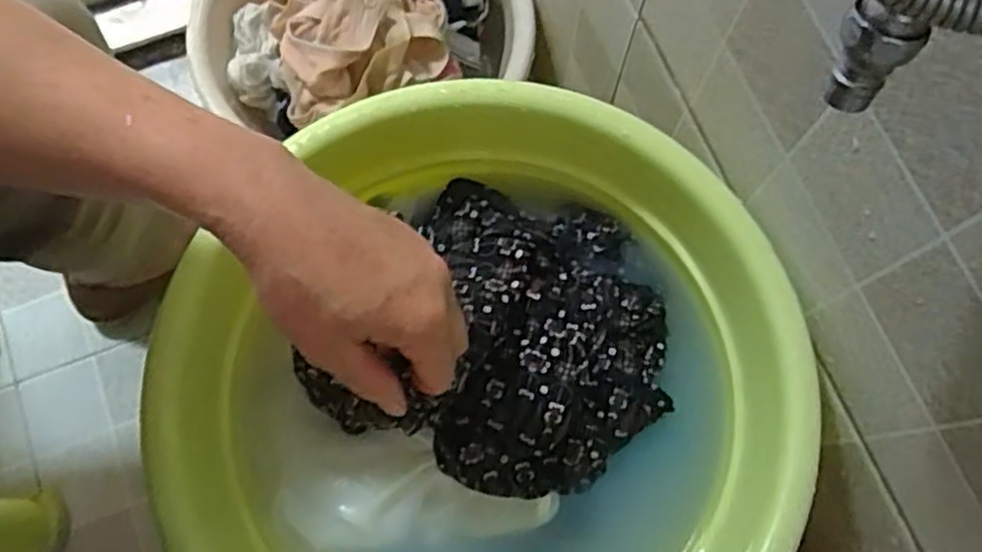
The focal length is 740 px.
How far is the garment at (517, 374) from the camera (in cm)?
43.5
